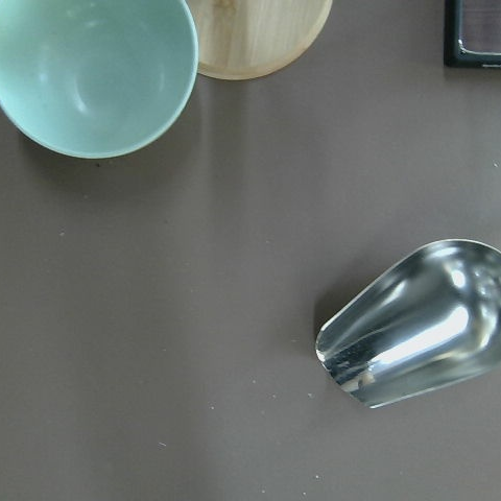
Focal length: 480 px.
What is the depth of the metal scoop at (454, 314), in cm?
34.6
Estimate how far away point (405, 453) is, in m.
0.37
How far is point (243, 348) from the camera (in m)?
0.36
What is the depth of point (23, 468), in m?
0.36
